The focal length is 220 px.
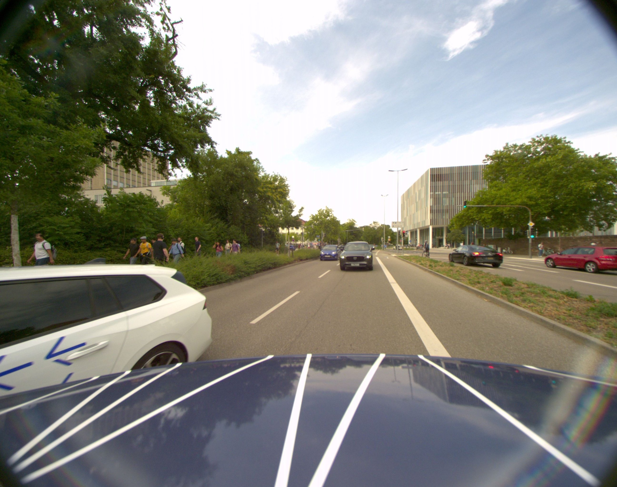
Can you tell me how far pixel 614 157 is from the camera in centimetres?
2614

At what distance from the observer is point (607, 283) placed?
30.5ft

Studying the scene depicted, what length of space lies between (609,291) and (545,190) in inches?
1038

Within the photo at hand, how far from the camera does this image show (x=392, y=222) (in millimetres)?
31635

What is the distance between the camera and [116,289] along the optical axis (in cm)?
197

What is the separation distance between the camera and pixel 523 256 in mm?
27290

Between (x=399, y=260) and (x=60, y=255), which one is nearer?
(x=60, y=255)

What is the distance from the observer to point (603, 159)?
87.4 ft

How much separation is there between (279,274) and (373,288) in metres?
5.82

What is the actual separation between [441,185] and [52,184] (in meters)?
88.7

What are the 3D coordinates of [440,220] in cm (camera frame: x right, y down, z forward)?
(4507, -888, 7456)

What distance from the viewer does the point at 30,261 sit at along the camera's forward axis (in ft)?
26.2

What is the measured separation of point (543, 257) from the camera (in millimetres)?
24484

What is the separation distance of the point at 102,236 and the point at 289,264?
10324 mm

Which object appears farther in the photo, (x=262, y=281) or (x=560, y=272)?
(x=560, y=272)

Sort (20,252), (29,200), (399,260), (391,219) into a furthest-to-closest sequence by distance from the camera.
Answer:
1. (391,219)
2. (399,260)
3. (20,252)
4. (29,200)

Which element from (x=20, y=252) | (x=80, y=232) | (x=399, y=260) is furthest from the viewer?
(x=399, y=260)

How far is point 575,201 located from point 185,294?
3945 cm

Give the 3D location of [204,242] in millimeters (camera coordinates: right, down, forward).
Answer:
(-7984, -263, 16492)

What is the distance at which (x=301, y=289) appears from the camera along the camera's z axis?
7942 mm

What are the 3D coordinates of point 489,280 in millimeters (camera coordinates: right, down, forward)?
(7215, 1382, 8712)

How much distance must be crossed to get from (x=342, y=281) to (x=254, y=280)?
4118 millimetres

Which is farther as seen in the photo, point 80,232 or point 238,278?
point 80,232
